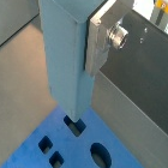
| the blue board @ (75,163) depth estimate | 35 cm |
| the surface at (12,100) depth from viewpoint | 45 cm |
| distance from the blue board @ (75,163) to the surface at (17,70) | 25 cm |
